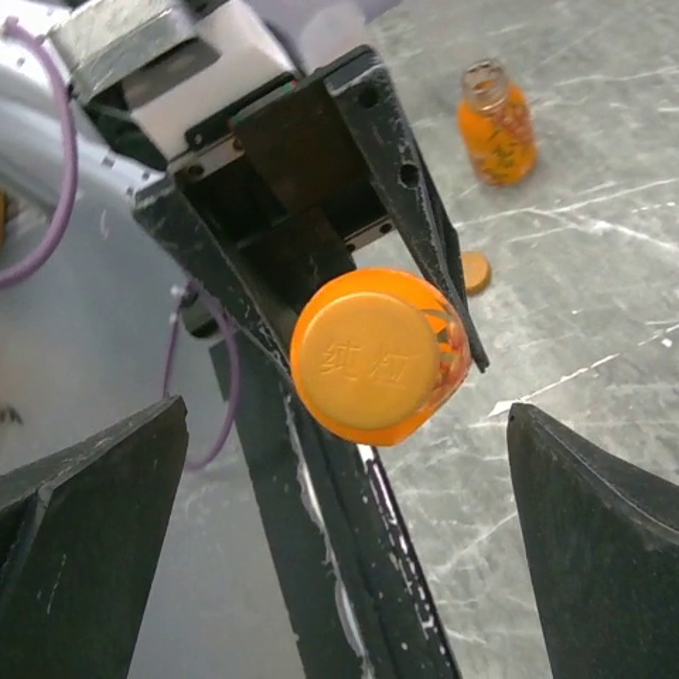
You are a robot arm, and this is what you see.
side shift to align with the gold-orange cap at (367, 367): Right 6 mm
